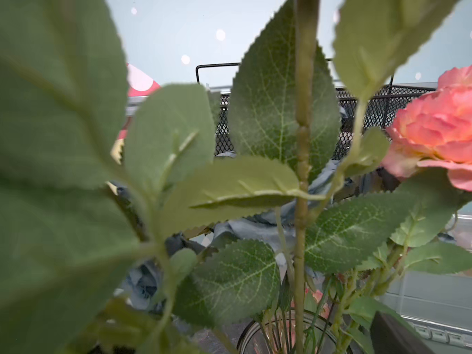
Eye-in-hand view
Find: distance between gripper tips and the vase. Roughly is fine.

about 2 cm

